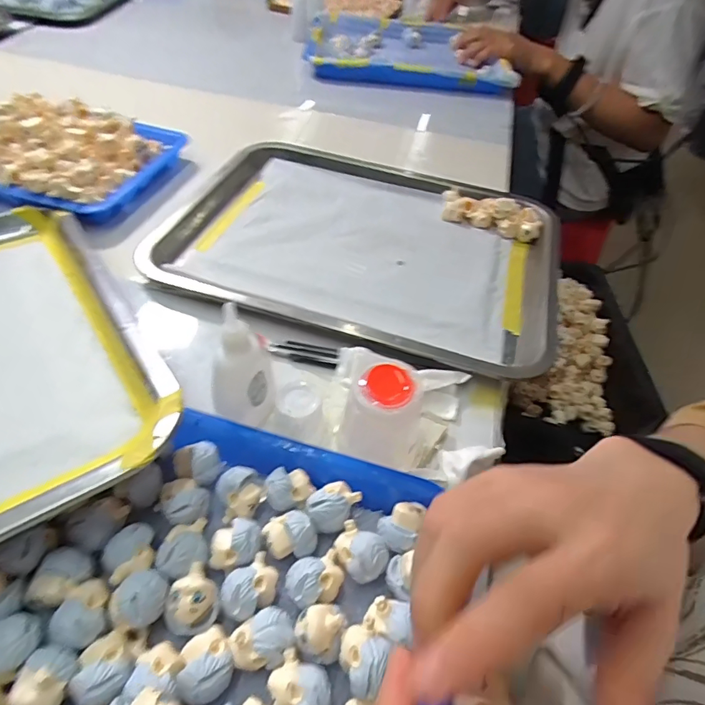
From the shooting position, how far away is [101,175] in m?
0.460

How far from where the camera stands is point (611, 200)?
0.977 metres

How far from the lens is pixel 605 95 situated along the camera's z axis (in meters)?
0.757

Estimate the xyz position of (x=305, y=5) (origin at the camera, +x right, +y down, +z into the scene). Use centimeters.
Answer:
(-8.1, -59.8, 80.0)

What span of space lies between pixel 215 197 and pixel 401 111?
0.411 meters

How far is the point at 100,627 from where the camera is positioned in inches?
8.33

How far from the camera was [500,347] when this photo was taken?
376 millimetres

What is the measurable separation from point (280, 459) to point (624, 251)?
105.7 cm

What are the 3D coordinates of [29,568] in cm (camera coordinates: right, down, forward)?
(-15.4, 10.3, 22.1)

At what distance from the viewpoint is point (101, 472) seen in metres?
0.215

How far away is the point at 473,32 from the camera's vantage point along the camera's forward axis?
2.505 feet

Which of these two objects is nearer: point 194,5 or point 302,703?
point 302,703

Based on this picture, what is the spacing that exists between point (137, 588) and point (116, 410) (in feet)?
0.316

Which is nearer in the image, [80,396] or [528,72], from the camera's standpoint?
[80,396]

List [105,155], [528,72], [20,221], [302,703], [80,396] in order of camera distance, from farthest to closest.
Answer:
[528,72], [105,155], [20,221], [80,396], [302,703]

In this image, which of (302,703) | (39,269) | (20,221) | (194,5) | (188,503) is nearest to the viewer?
(302,703)

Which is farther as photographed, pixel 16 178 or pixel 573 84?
pixel 573 84

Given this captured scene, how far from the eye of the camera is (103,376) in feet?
0.921

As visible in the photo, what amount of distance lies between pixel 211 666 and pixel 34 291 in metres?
0.297

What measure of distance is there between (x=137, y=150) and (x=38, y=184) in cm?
10.8

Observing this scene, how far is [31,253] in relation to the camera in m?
0.390

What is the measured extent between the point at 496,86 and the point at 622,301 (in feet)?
2.411

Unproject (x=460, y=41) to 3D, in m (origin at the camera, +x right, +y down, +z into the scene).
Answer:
(0.183, -0.529, 0.789)
